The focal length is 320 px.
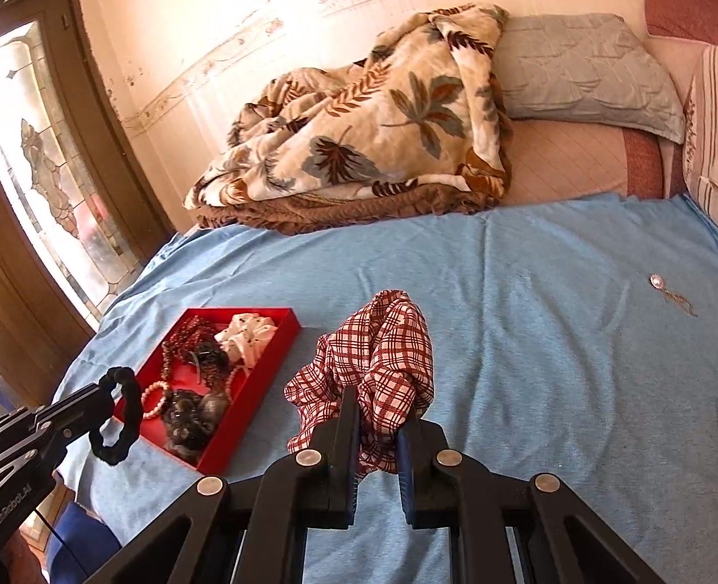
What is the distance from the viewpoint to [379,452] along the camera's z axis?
9.9 centimetres

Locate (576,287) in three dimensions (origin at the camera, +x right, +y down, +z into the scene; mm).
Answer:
(258, -9, 319)

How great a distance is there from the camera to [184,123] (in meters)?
1.00

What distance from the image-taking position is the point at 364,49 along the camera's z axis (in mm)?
679

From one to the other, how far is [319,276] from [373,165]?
216 millimetres

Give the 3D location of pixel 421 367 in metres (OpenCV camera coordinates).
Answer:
(0.022, 0.027, 0.111)

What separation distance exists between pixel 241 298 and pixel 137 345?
0.27 meters

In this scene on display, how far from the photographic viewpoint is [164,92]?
0.92 meters

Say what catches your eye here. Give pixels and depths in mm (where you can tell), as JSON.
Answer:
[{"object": "glass door", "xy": [38, 185]}, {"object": "red-checked scrunchie", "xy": [378, 362], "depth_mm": 114}, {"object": "band", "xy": [122, 409]}, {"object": "blue sheet", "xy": [533, 316], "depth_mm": 314}]

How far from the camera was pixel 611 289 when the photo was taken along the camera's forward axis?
0.29m

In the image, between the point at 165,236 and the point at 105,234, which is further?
the point at 165,236

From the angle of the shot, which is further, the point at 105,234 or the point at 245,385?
the point at 105,234

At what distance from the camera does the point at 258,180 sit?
2.125ft

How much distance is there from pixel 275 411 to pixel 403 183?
437mm

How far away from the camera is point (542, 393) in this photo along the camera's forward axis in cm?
24.5

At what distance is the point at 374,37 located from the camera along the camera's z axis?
0.65 meters

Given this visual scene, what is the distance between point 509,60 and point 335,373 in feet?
1.88

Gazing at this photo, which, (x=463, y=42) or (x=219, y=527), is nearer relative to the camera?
(x=219, y=527)
